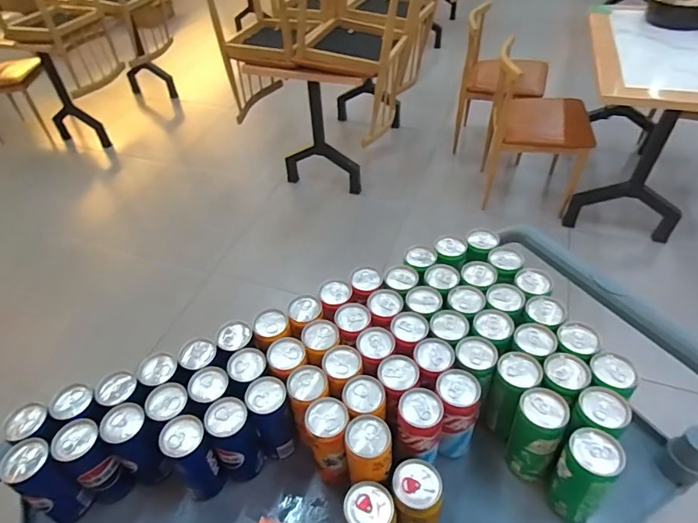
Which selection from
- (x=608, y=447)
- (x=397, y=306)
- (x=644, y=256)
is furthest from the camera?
(x=644, y=256)

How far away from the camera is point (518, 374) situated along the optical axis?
58.7 centimetres

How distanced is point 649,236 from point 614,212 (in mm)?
192

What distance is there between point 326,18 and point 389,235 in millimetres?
1130

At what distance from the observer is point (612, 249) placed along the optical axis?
7.650ft

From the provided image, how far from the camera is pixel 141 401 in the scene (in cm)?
57.7

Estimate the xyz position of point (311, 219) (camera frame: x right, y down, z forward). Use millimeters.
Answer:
(-209, -231, 2461)

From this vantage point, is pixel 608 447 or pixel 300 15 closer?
pixel 608 447

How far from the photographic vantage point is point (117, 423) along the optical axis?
0.547 m

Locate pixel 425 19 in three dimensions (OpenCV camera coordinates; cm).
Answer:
(40.1, -128.2, 237.4)

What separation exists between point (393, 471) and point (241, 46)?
6.823 feet

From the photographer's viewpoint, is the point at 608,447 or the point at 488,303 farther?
the point at 488,303

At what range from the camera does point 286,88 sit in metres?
2.553

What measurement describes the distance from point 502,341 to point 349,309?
227mm

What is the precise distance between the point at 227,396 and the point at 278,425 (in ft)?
0.351

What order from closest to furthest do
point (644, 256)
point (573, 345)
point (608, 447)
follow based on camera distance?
1. point (608, 447)
2. point (573, 345)
3. point (644, 256)

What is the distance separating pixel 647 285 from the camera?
2284 millimetres

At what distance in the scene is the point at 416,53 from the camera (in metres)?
2.433

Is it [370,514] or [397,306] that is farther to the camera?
[397,306]

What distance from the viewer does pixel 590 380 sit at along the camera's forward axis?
57.3cm

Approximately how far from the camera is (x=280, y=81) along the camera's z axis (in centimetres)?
251.5

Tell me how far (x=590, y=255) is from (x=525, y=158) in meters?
0.651

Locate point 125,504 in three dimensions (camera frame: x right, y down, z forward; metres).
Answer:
(-0.316, 0.343, 0.613)
